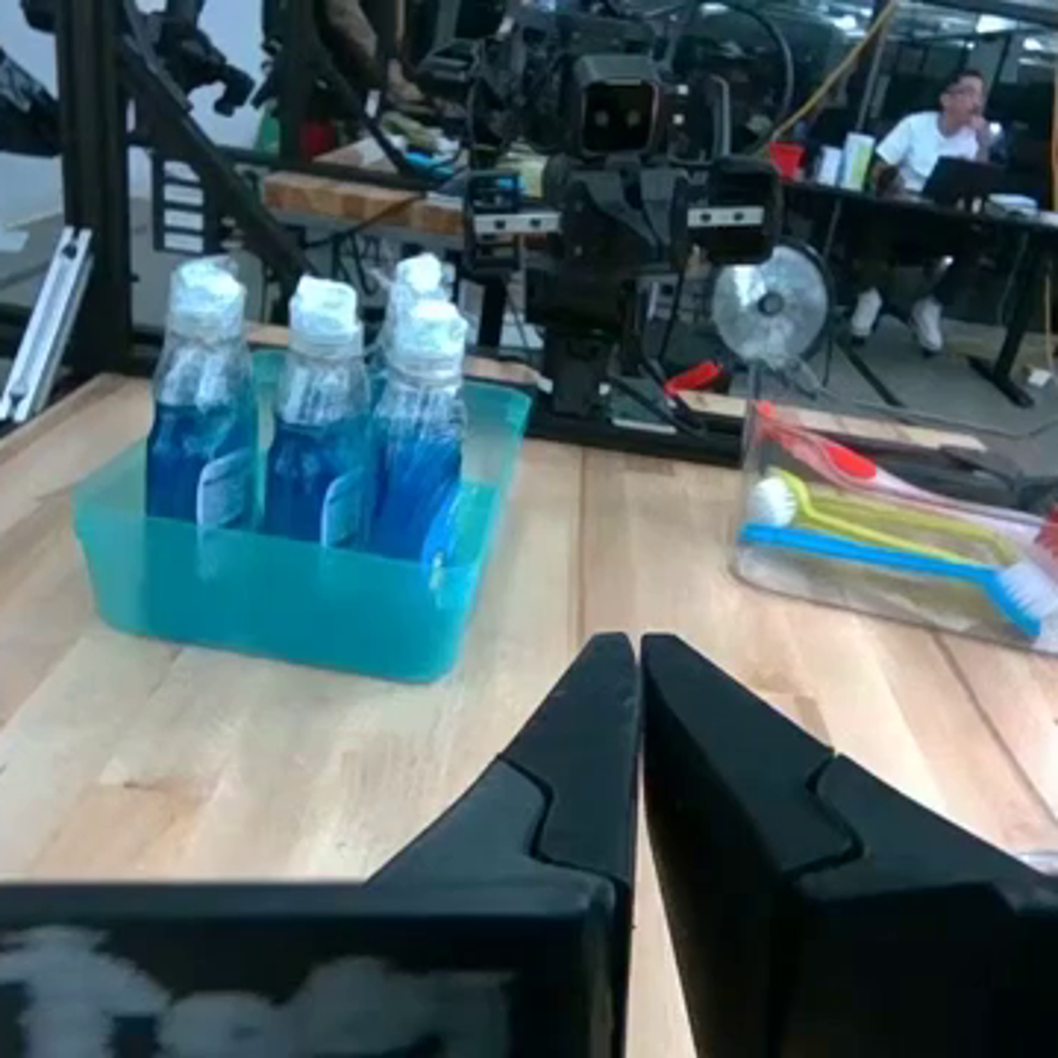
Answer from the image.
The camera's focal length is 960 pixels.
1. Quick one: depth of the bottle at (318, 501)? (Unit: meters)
0.414m or so.
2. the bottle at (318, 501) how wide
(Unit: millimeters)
The bottle at (318, 501): about 37mm.
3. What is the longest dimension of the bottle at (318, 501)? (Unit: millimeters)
Roughly 111mm.
